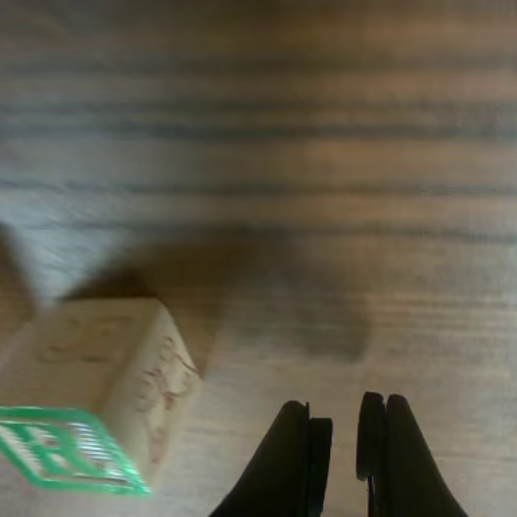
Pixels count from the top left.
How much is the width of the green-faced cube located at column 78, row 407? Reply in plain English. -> Roughly 4.0 centimetres.
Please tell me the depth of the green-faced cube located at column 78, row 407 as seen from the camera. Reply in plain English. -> The depth is 8.4 centimetres.
